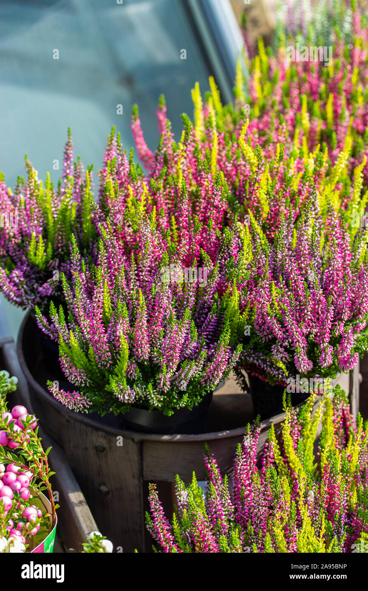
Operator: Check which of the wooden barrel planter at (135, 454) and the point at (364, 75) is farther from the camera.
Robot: the point at (364, 75)
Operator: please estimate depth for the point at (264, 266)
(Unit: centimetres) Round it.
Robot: ~102 centimetres
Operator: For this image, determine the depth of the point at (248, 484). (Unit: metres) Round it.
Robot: ~0.98 metres
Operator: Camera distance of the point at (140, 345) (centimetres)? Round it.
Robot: ~96 centimetres
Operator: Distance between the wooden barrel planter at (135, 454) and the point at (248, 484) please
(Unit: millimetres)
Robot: ~141 millimetres
